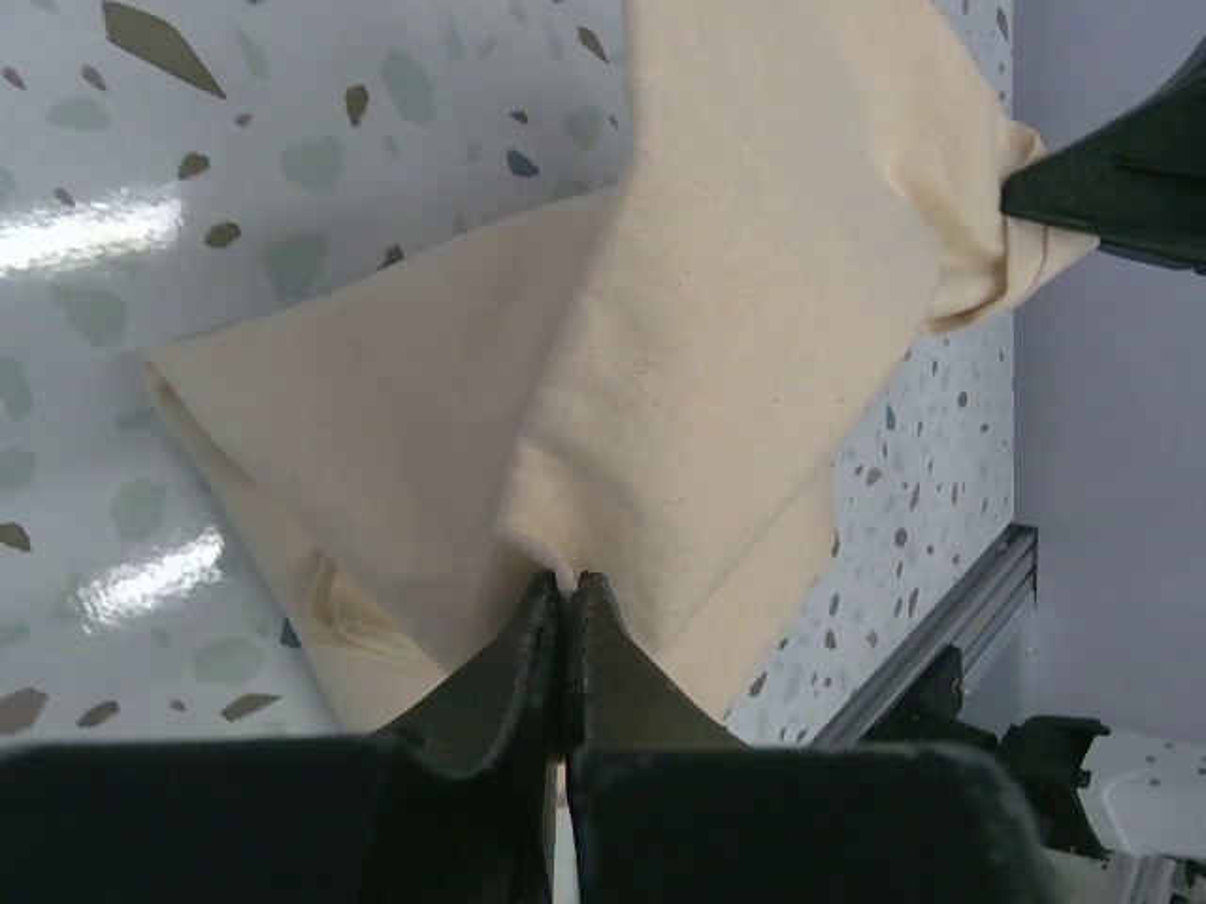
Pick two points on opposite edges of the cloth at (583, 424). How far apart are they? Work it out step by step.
Real size ≈ 29.9 cm
Edge pixels: (298, 634), (1003, 116)
Size in pixels = sqrt((1003 - 298)^2 + (634 - 116)^2) = 875 px
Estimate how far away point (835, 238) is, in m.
0.189
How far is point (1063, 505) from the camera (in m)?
0.727
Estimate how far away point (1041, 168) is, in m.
0.254
